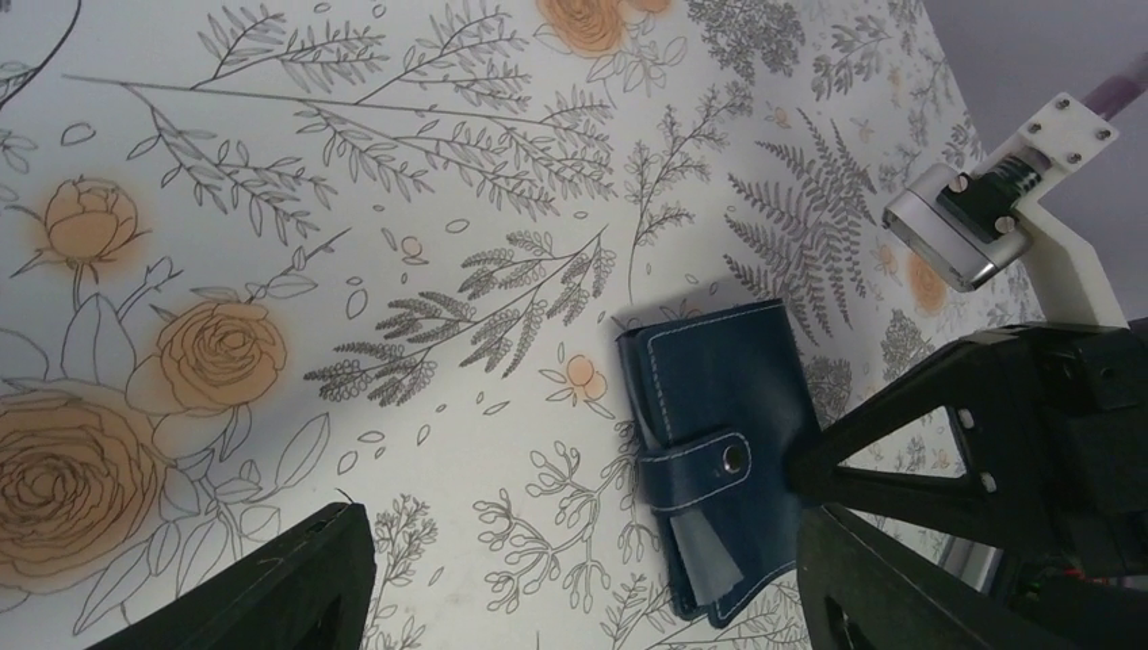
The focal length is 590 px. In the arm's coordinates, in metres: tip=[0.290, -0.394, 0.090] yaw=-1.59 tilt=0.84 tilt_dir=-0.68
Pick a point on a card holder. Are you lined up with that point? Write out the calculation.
Card holder: pixel (711, 366)
Spot straight below the gripper: (420, 496)
Offset right in the image ≈ 0.097 m
Offset up in the image ≈ 0.040 m
Image right, in the arm's axes = (cos(yaw), sin(yaw)) = (cos(-1.59), sin(-1.59)) = (-0.019, -1.000)
Image up, in the arm's axes = (-sin(yaw), cos(yaw)) = (1.000, -0.019)
Move = offset right × image right + offset up × image up = 0.097 × (-0.019, -1.000) + 0.040 × (1.000, -0.019) = (0.038, -0.098) m
Goal = tip + move = (0.290, -0.394) + (0.038, -0.098) = (0.328, -0.492) m
Distance to move = √(0.038² + (-0.098)²) = 0.105 m
Lined up (within 0.02 m)? 0.105 ≥ 0.02, so no
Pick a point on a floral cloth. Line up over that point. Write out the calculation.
Floral cloth: pixel (356, 203)
Spot straight below the gripper: (420, 496)
Offset right in the image ≈ -0.023 m
Offset up in the image ≈ 0.081 m
Image right, in the arm's axes = (cos(yaw), sin(yaw)) = (cos(-1.59), sin(-1.59)) = (-0.019, -1.000)
Image up, in the arm's axes = (-sin(yaw), cos(yaw)) = (1.000, -0.019)
Move = offset right × image right + offset up × image up = -0.023 × (-0.019, -1.000) + 0.081 × (1.000, -0.019) = (0.081, 0.021) m
Goal = tip + move = (0.290, -0.394) + (0.081, 0.021) = (0.371, -0.373) m
Distance to move = √(0.081² + 0.021²) = 0.084 m
Lined up already (within 0.02 m)? 0.084 ≥ 0.02, so no
